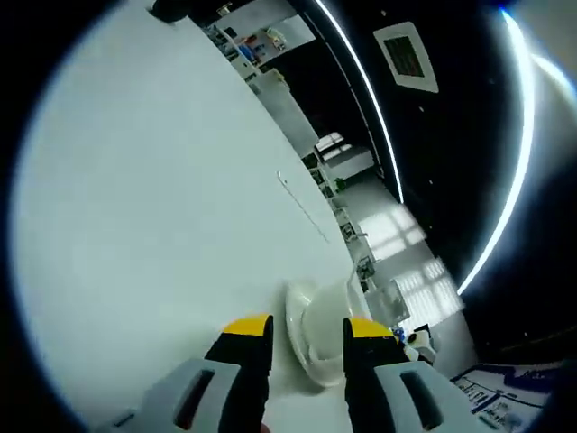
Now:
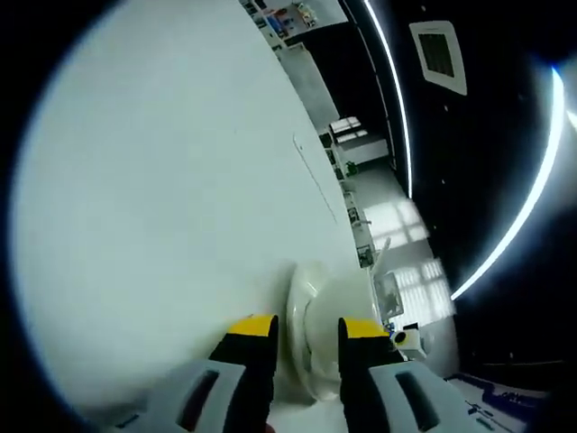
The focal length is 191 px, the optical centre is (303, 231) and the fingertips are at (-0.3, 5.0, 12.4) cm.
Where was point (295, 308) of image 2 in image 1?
[291, 318]
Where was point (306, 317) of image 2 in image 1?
[303, 324]
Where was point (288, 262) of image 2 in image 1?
[282, 279]
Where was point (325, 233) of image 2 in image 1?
[318, 254]
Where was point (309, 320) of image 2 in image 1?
[305, 325]
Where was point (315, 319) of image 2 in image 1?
[310, 324]
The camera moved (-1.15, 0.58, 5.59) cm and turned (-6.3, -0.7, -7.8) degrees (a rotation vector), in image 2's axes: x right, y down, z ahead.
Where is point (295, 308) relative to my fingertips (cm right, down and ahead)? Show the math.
Same point in image 1: (291, 318)
Lens distortion: too large to triangulate
Estimated depth ≈ 13.6 cm
Right of the camera ≈ -0.6 cm
Down from the camera ≈ 5.8 cm
From the fingertips = (right, down, depth) - fingertips = (-0.6, 5.8, 13.6) - (-0.3, 5.0, 12.4) = (-0.3, 0.8, 1.2) cm
Between the fingers? maybe
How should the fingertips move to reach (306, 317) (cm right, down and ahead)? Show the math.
Same point in image 1: (303, 324)
Lens distortion: too large to triangulate
Estimated depth ≈ 13.8 cm
Right of the camera ≈ 0.3 cm
Down from the camera ≈ 6.7 cm
From the fingertips = (right, down, depth) - fingertips = (0.3, 6.7, 13.8) - (-0.3, 5.0, 12.4) = (0.6, 1.7, 1.4) cm
Between the fingers? maybe
